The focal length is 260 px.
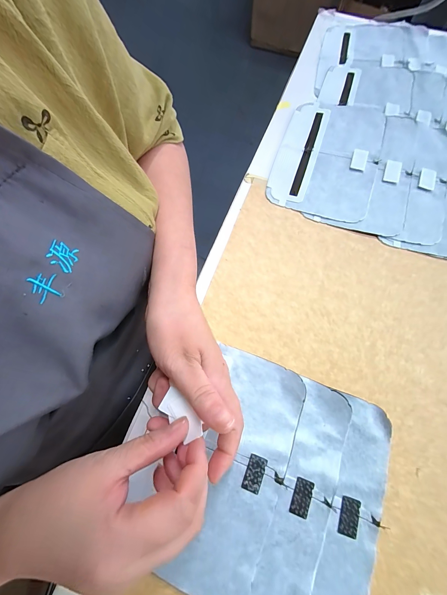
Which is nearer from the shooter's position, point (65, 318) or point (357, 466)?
point (65, 318)

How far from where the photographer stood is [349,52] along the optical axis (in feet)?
1.546

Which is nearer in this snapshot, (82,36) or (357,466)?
(82,36)

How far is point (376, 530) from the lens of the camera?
0.738 feet

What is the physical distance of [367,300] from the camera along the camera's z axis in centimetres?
29.0

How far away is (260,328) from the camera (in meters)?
0.282

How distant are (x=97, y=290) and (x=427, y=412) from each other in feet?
1.056

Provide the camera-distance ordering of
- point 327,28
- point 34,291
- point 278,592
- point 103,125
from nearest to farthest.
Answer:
point 34,291 < point 103,125 < point 278,592 < point 327,28

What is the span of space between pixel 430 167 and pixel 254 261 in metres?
0.275

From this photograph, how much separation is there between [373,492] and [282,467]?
0.276 ft

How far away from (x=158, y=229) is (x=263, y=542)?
289mm

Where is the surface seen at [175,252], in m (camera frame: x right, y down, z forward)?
(-0.043, -0.040, 0.226)

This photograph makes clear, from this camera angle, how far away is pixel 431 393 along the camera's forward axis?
260mm

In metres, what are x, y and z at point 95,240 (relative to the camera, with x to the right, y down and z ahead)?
(-0.086, -0.039, 0.172)

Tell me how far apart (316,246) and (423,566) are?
310 millimetres

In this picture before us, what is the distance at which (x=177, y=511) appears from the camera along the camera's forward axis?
0.471 ft

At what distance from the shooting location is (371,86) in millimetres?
407

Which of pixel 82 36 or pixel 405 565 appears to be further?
pixel 405 565

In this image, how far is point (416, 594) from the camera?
215 millimetres

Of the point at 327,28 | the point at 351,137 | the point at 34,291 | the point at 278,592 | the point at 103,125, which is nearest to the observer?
the point at 34,291

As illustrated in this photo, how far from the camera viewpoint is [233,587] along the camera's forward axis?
210mm

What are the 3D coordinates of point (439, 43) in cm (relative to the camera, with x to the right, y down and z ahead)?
(38.3, -45.2, 45.1)

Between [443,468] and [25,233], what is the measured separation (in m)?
0.385
